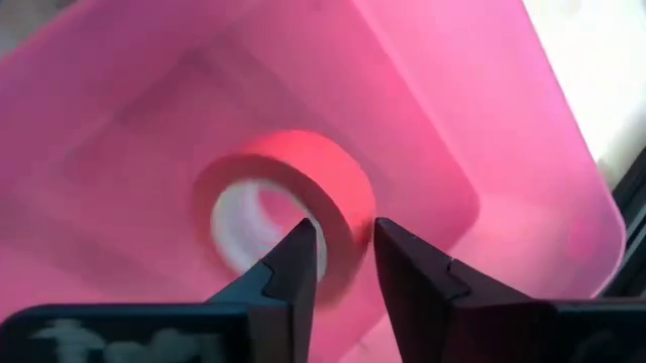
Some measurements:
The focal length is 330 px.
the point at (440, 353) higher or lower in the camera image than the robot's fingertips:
Lower.
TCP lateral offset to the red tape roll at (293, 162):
Left 2 centimeters.
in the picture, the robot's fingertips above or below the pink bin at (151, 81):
Below.
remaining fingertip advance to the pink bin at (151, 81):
4 centimeters.
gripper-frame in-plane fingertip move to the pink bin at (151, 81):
Left 8 centimeters, up 5 centimeters.
